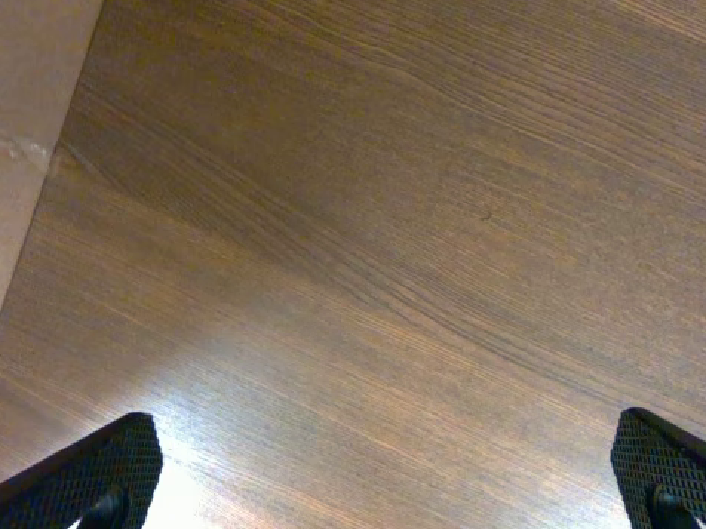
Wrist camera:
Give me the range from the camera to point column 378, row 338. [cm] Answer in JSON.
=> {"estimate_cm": 38.5}
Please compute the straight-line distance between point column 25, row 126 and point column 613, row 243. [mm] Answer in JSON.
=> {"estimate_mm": 493}
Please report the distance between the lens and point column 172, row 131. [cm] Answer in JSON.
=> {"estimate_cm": 40.8}
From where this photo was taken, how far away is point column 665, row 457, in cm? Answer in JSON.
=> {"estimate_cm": 7.5}
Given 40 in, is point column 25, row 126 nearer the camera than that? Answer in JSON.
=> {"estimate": true}
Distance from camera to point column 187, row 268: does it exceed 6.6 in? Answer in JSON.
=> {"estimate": true}
